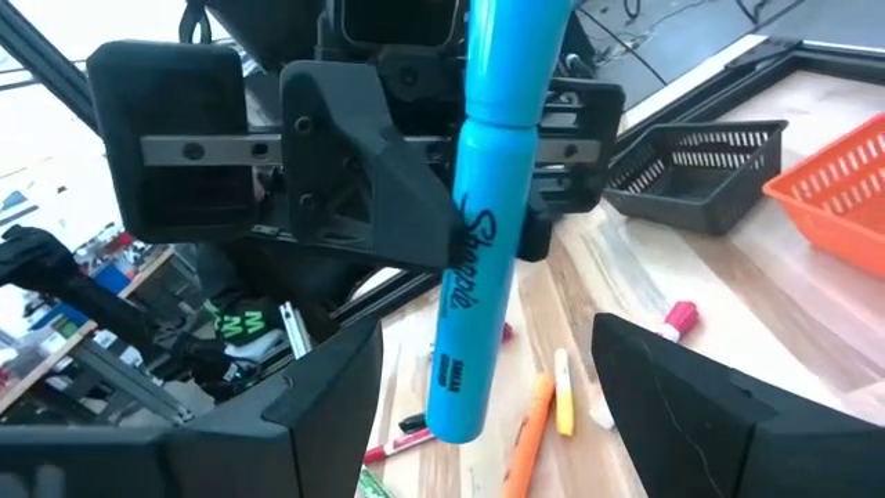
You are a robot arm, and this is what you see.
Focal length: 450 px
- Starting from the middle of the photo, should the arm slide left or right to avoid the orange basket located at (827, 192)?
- Left.
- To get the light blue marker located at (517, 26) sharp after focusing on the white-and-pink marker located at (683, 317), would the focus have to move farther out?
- No.
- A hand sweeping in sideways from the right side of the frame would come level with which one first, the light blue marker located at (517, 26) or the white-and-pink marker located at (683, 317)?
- The white-and-pink marker.
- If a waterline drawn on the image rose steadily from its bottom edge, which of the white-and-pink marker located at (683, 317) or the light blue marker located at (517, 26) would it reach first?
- The white-and-pink marker.
